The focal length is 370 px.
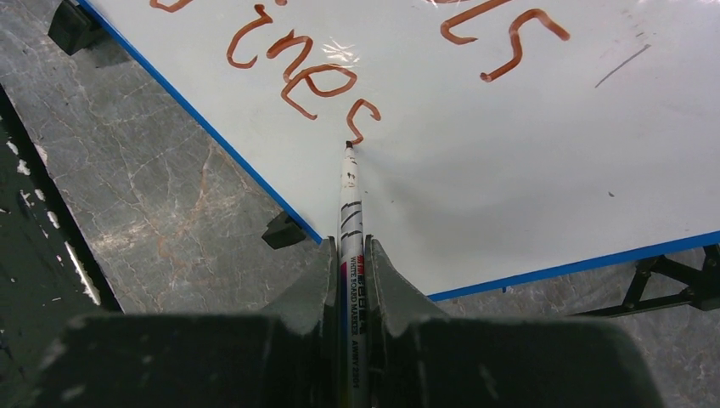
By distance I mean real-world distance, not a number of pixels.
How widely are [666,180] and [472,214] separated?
7.6 centimetres

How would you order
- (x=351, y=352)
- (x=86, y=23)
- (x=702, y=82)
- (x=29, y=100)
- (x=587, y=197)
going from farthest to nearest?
(x=29, y=100) → (x=86, y=23) → (x=587, y=197) → (x=702, y=82) → (x=351, y=352)

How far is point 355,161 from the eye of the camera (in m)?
0.169

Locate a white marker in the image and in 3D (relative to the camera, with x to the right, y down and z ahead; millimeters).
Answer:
(350, 213), at (-3, 3, 142)

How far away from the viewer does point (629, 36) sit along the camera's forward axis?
11.4 cm

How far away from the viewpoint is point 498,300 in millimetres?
307

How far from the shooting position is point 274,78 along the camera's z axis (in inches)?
6.81

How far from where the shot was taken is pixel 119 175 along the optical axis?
226mm

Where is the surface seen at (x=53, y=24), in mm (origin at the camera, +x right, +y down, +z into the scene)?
(-151, -90, 180)

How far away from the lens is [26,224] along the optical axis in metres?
0.222

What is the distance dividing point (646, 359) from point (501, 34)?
0.395 m

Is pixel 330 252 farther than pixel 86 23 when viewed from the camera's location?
No

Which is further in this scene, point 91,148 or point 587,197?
point 91,148

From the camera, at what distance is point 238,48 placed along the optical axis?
16.9 cm

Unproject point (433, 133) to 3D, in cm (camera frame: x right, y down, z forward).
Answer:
(3.3, -3.2, 16.1)

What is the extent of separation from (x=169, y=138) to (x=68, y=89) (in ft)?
0.193

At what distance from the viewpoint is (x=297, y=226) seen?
0.738 ft

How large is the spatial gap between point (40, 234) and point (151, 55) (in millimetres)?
135
